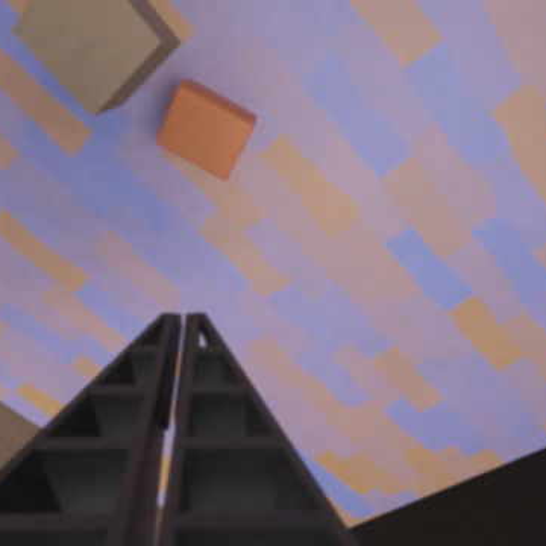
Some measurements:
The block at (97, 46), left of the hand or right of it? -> left
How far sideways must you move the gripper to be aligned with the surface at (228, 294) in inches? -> right 0.4 in
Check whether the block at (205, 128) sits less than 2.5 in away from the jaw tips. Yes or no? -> no
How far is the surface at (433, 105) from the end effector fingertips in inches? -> 6.9 in
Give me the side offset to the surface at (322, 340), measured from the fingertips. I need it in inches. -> right 2.9 in
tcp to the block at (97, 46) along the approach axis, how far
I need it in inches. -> 4.3 in
